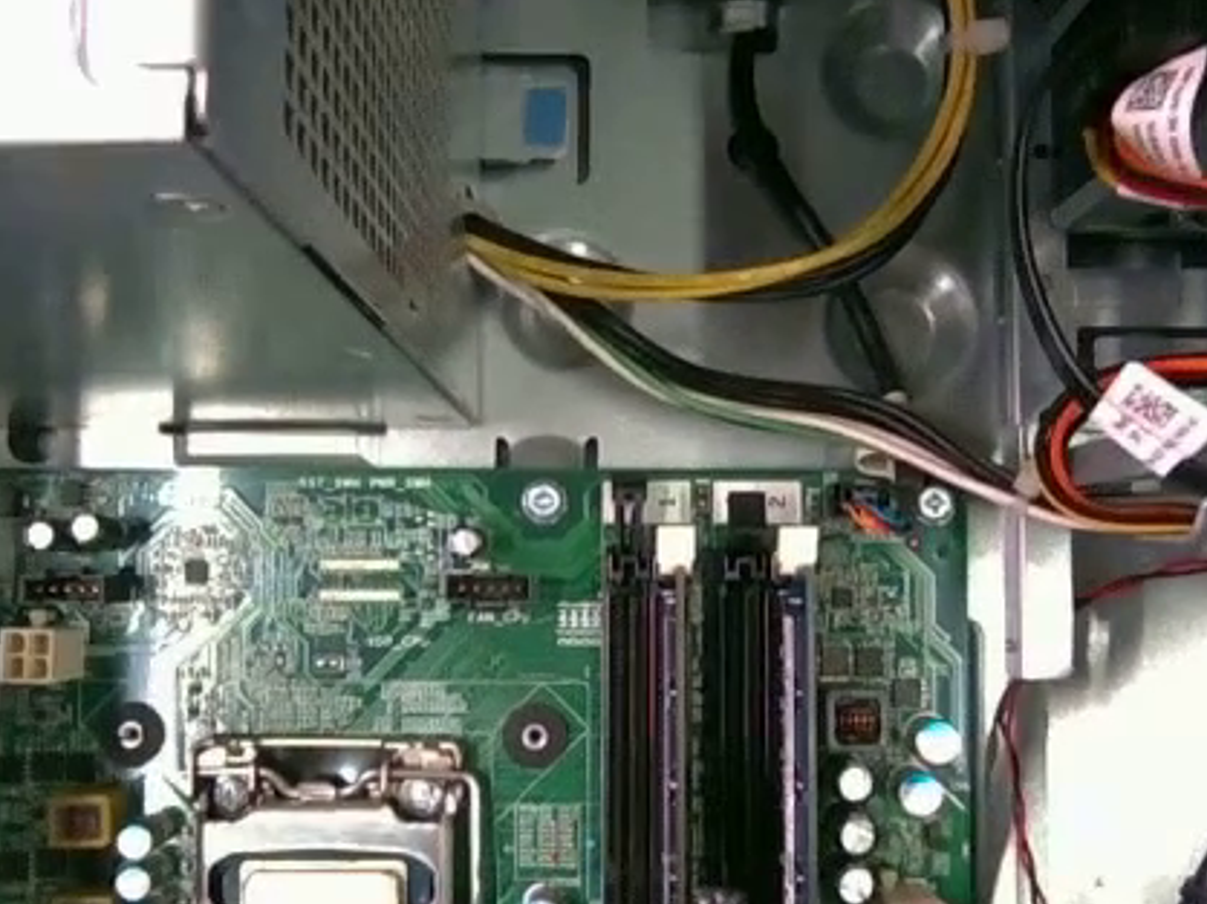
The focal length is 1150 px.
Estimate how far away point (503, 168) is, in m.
0.227
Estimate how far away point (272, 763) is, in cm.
20.9
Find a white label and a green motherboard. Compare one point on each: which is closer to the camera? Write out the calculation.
White label: at (1147, 417), depth: about 14.3 cm
Green motherboard: at (30, 723), depth: about 21.1 cm
Compare the depths: 14.3 < 21.1
Closer to the camera: white label
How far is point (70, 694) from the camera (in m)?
0.211
